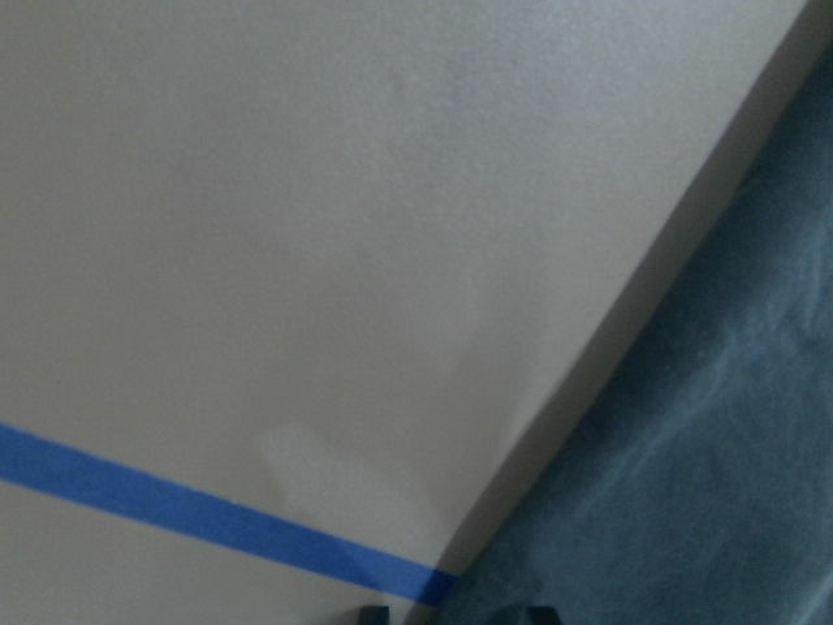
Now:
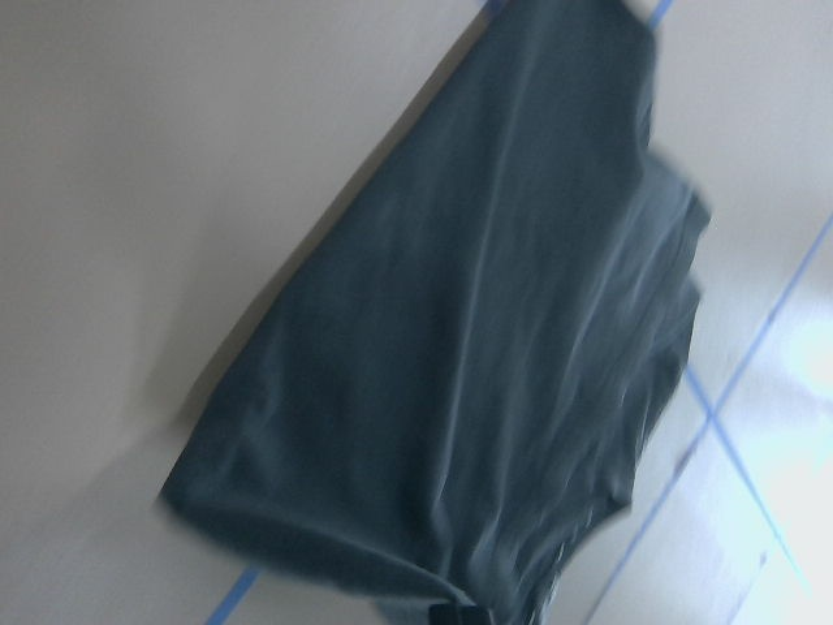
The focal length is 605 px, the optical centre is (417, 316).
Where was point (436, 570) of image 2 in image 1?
out of view
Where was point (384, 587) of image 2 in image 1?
out of view
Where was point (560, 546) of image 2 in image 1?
out of view
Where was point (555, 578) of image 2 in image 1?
out of view
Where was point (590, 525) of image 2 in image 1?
out of view
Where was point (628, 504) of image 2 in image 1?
out of view
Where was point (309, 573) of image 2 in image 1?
out of view
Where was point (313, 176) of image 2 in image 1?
out of view
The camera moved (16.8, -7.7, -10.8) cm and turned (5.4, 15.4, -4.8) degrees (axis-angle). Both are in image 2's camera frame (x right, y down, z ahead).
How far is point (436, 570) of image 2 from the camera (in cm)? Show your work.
Same point in image 1: out of view, so can't triangulate
Depth by eye ≈ 39.5 cm
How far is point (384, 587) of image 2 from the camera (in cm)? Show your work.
Same point in image 1: out of view, so can't triangulate
Depth by eye ≈ 35.0 cm
